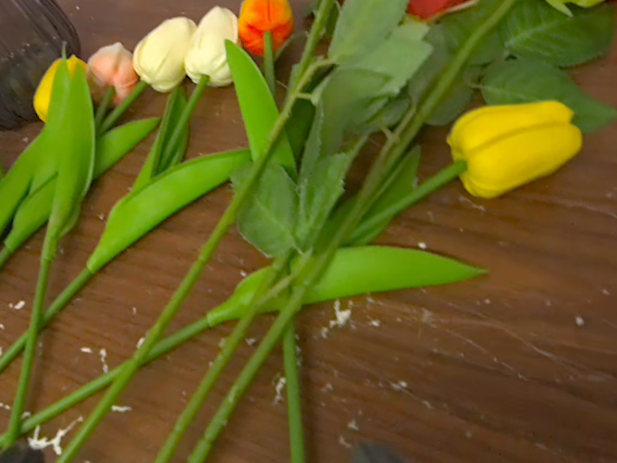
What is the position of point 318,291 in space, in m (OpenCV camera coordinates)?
(0.002, 0.023, 0.237)

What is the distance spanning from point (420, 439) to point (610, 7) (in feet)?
0.708

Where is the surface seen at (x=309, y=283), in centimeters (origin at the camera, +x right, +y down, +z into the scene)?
(-0.2, 1.9, 23.3)

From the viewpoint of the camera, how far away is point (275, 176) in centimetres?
24.8

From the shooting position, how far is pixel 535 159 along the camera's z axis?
234mm

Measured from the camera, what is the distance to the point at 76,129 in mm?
296

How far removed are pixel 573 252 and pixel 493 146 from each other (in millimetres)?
47

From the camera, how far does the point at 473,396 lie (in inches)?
8.52

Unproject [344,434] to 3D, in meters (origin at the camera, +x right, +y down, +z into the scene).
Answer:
(0.010, 0.069, 0.216)

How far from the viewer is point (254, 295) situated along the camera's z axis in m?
0.231

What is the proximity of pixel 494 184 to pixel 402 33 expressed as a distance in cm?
6.7

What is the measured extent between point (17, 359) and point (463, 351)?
0.207 metres

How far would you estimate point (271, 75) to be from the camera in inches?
11.50

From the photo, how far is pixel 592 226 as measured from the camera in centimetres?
24.2

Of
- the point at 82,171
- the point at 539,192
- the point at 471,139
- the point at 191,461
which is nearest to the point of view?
the point at 191,461

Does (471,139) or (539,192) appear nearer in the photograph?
(471,139)

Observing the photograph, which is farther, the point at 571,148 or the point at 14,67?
the point at 14,67

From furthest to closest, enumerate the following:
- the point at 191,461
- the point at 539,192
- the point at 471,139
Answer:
the point at 539,192 → the point at 471,139 → the point at 191,461

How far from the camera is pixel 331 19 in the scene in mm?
300

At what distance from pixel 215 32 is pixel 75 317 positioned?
17.3cm

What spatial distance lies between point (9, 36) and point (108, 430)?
242 mm

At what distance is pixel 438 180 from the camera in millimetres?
246

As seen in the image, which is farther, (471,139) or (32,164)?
(32,164)
